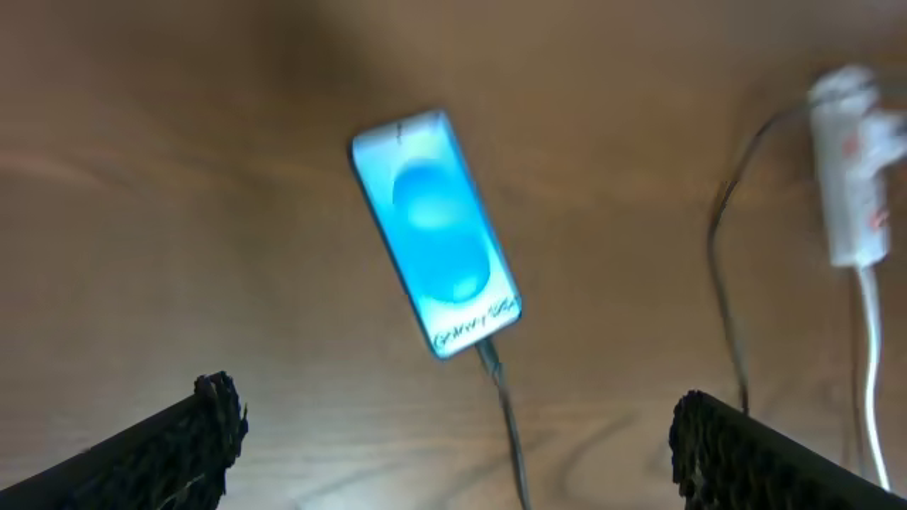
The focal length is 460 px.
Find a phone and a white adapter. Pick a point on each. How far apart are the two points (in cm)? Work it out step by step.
Phone: pixel (417, 183), depth: about 31.5 cm
White adapter: pixel (858, 140), depth: about 45.2 cm
Difference across the image: about 43.0 cm
Depth difference = 45.2 - 31.5 = 13.7 cm
Total distance = sqrt(difference across the image^2 + depth difference^2) = sqrt(43.0^2 + 13.7^2) = 45.1 cm
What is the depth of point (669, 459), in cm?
38.8
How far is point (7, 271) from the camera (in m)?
0.24
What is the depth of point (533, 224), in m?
0.36
